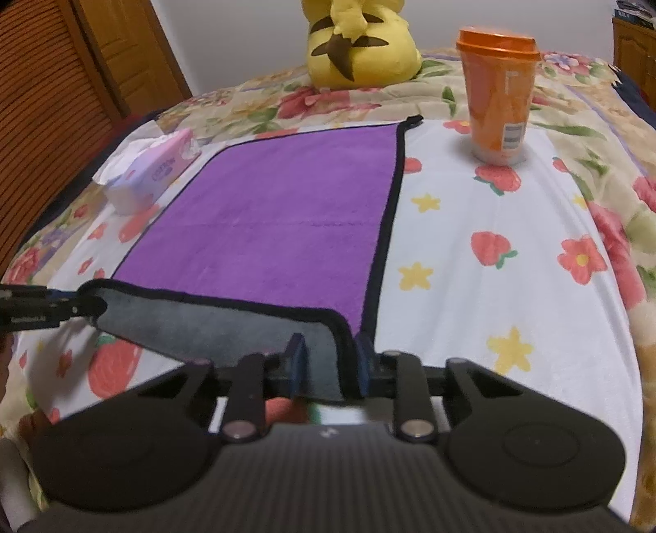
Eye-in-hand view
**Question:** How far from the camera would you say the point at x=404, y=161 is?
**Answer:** 292mm

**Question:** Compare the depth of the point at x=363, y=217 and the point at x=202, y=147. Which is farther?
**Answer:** the point at x=202, y=147

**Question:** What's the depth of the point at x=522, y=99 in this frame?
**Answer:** 198mm

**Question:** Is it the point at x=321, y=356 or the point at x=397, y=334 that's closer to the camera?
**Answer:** the point at x=321, y=356

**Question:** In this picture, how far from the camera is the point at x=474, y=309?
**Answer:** 170mm

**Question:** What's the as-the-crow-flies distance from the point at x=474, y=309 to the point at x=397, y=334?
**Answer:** 50mm

